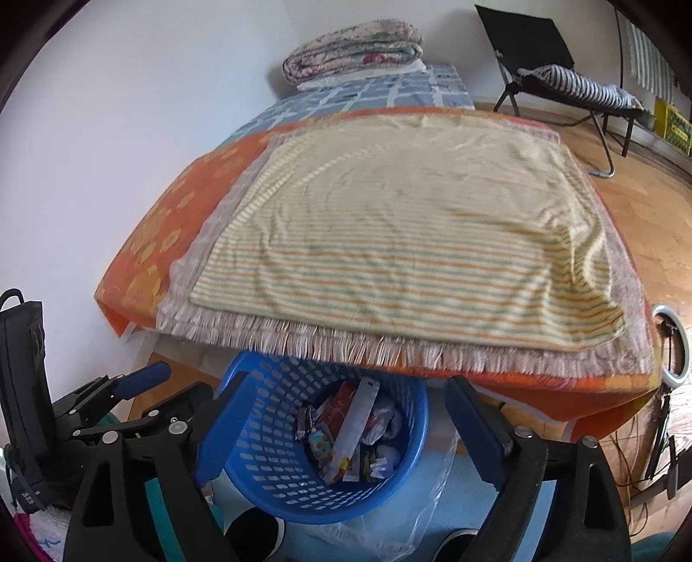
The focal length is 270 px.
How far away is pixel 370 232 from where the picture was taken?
0.291 meters

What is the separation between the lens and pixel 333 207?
13.14 inches

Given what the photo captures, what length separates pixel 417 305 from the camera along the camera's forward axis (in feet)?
0.763

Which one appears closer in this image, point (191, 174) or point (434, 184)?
point (434, 184)

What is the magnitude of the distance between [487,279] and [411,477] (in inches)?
13.76

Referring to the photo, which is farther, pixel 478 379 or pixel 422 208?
pixel 422 208

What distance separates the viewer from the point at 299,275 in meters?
0.286

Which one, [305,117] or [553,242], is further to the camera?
[305,117]

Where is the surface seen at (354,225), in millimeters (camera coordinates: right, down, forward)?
(7, -89, 305)

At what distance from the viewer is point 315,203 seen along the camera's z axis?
35.1 cm

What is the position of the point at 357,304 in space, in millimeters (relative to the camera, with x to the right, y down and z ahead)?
(9, 3, 249)

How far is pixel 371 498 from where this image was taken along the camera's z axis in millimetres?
196

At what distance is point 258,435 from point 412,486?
0.868 feet

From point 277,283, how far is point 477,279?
0.208m

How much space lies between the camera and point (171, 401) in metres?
0.127

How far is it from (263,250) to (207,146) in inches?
37.37

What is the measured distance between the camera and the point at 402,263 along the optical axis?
26.0 centimetres
